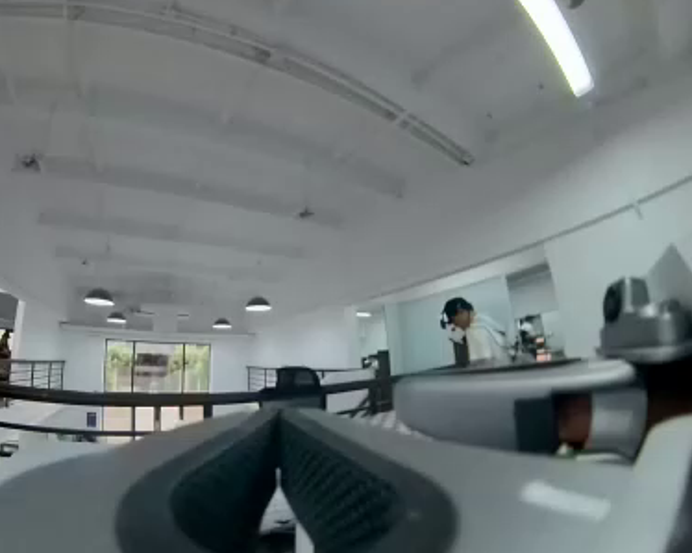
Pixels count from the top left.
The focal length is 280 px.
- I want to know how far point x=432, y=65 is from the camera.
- Roughly 206 centimetres
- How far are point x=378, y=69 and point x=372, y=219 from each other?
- Roughly 265 centimetres
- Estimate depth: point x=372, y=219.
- Roughly 456 centimetres
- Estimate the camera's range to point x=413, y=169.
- Roughly 374 centimetres
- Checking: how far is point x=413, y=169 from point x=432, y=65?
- Roughly 171 centimetres
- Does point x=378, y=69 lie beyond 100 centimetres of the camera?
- Yes
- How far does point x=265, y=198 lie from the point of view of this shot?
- Roughly 374 centimetres
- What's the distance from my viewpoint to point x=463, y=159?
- Roughly 335 centimetres
